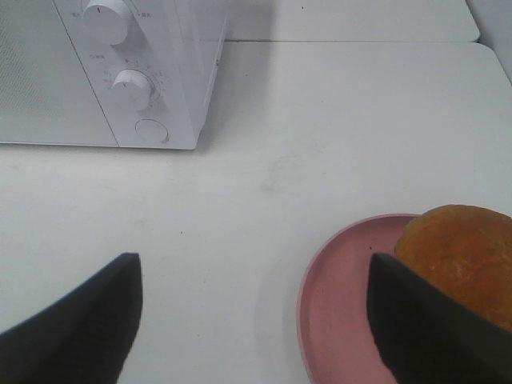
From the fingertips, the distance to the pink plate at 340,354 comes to 244 mm.
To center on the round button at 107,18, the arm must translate left.
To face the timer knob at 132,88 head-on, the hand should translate 109 mm left and 16 mm up.
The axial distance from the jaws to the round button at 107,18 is 245 mm.
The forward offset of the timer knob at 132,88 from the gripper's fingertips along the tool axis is 280 mm.
